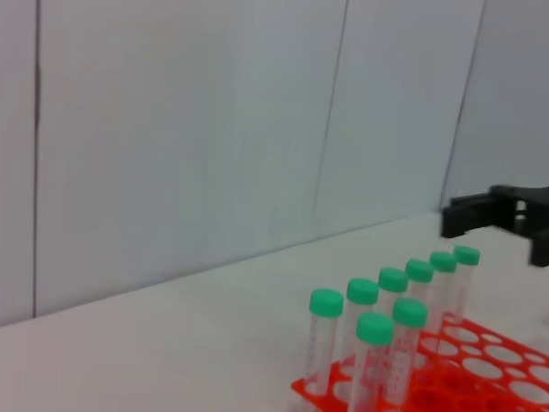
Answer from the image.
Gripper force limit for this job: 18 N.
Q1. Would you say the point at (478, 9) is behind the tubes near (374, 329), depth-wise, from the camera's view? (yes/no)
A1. yes

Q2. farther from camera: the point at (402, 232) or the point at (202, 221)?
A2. Of the point at (402, 232) and the point at (202, 221), the one with the larger depth is the point at (402, 232).

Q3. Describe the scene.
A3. Several clear tubes with green caps stand in a red rack on a pale surface. Plain whitish panels rise behind them, and a blurry dark object juts in from the right.

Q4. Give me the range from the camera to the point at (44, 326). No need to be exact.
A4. Measured from the camera, the point at (44, 326) is 0.48m away.

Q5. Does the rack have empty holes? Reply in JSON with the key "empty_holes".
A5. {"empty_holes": true}

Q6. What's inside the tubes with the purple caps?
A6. The caps on the tubes are green, not purple.

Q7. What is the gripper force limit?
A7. 18 N

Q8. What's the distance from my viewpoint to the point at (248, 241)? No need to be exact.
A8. In this image, the depth of the point at (248, 241) is roughly 0.70m.

